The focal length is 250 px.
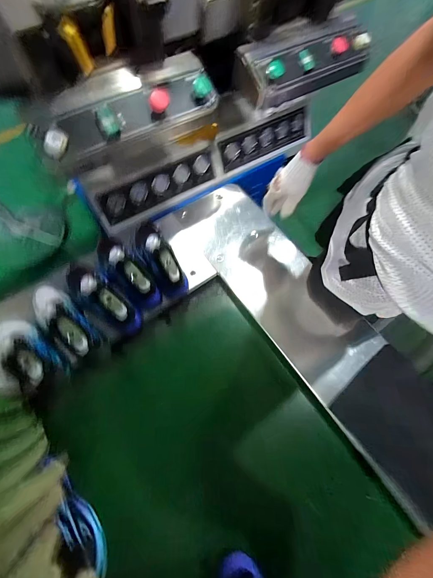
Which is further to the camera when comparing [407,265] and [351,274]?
[351,274]

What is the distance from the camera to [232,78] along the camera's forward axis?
0.83m

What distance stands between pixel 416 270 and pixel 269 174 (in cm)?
83.0

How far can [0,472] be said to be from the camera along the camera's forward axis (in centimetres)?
40.2

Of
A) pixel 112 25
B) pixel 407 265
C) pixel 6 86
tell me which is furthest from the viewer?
pixel 6 86

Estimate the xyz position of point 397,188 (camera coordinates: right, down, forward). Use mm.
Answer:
(269, -155, 396)

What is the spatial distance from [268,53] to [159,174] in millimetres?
440

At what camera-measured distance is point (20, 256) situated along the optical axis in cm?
125.3

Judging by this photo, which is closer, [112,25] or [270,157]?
[112,25]

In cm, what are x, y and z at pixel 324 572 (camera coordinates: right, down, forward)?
(18.2, 48.8, 48.2)

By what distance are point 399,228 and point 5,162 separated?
1.45 meters

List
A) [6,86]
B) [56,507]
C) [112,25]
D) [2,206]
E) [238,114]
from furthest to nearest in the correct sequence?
[2,206] > [238,114] > [6,86] > [112,25] > [56,507]

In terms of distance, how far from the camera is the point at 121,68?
1.794 ft

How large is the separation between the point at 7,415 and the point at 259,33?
1.11 m

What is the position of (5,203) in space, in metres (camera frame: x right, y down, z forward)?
(-1.007, -0.414, 1.115)

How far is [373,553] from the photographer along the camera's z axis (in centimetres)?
49.2

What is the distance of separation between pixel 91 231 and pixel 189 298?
3.305 ft

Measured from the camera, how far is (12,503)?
0.39 meters

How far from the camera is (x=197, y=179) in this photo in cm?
87.5

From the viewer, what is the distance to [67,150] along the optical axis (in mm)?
479

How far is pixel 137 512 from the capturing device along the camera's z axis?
0.55 meters

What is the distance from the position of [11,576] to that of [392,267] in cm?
69.6

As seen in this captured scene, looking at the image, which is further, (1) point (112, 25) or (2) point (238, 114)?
(2) point (238, 114)
